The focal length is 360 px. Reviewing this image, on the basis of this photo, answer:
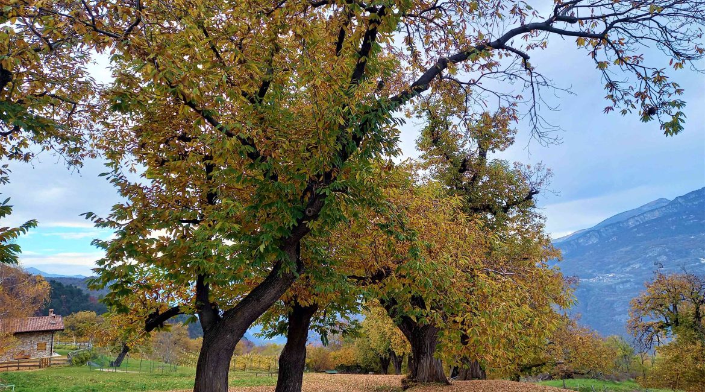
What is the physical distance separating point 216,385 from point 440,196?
34.9 ft

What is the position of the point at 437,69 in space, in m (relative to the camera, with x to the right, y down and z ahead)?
(1.84, -2.73, 7.79)

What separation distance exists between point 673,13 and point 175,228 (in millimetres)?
10431

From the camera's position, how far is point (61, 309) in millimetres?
66875

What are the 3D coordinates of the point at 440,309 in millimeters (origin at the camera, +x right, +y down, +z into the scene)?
(2547, 3260, 10398)

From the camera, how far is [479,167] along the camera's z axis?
20109 millimetres

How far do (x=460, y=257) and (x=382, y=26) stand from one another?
597 centimetres

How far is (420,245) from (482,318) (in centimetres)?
201

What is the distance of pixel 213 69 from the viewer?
6.71 m

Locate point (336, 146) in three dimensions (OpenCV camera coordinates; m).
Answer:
(-0.29, -0.90, 6.55)

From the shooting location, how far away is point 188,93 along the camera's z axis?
21.4 ft

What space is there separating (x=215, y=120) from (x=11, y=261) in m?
4.04

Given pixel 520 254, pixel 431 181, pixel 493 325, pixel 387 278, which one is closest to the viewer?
pixel 493 325

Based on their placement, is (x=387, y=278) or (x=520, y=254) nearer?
(x=387, y=278)

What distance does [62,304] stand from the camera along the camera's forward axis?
222 ft

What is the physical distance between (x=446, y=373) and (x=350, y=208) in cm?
2500

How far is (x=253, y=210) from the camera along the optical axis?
22.7 feet

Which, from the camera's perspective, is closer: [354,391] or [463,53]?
[463,53]

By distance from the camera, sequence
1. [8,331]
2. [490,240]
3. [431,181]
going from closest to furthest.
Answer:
[490,240], [431,181], [8,331]

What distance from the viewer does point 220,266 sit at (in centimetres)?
645

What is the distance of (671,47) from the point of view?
681cm

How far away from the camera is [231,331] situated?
23.7ft

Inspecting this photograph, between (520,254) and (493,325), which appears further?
(520,254)
